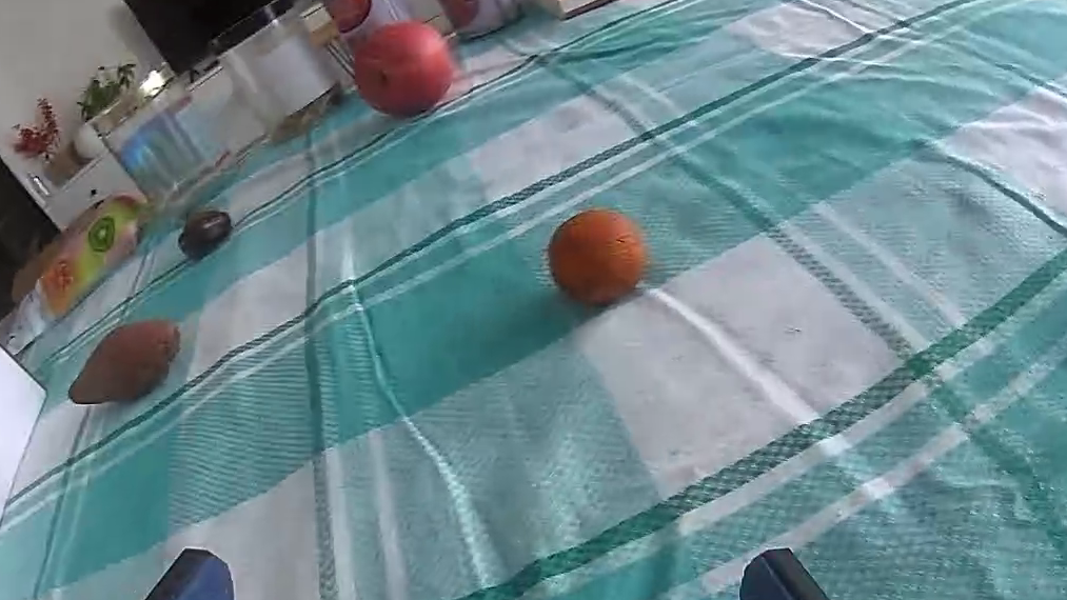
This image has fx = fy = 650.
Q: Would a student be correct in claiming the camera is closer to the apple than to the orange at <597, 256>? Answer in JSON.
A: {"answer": "no"}
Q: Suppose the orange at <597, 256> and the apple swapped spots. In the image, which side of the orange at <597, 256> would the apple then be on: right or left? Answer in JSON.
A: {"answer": "right"}
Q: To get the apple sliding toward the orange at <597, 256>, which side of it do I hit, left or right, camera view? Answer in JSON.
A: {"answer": "left"}
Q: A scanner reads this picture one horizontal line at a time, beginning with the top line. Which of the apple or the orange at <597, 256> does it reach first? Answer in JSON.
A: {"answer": "the apple"}
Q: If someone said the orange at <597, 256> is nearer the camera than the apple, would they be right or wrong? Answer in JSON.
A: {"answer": "right"}
